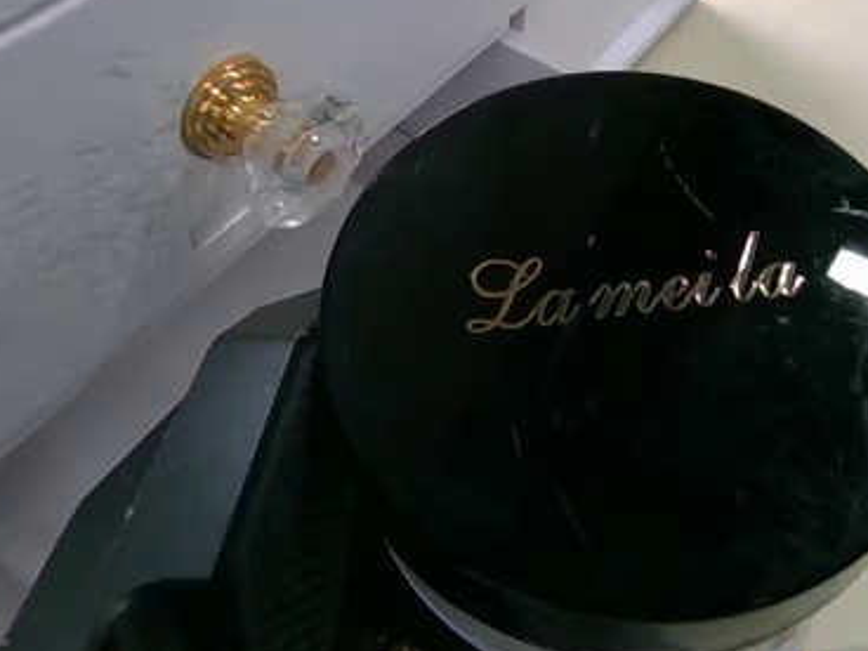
Q1. Drag the gold knob horizontally toward the nearest side edge of the frame. Which of its sides is at the back, left or right?
A1. Right.

Q2. If someone denied that the gold knob is farther from the camera than the black compact, would they be right or wrong?
A2. Wrong.

Q3. If objects are stored in an array ordered by image column, with index 0 at the left, which gets index 0: the black compact or the gold knob?
A3. The gold knob.

Q4. Moving straight from the camera at a steady speed, which of the gold knob or the black compact would be reached sooner?
A4. The black compact.

Q5. Suppose the image is mirrored across its vertical midline. Is the black compact then left or right of centre?
A5. Left.

